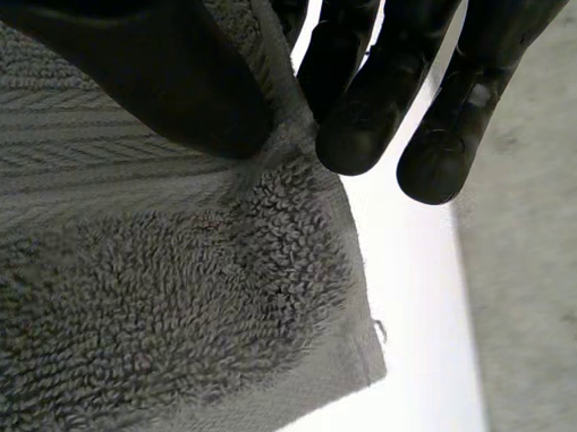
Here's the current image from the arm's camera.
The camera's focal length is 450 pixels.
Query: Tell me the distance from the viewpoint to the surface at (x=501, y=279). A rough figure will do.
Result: 516mm
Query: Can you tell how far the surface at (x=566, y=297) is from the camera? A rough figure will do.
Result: 476mm
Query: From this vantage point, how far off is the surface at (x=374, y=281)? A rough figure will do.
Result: 351mm
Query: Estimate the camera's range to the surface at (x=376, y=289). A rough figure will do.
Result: 352mm
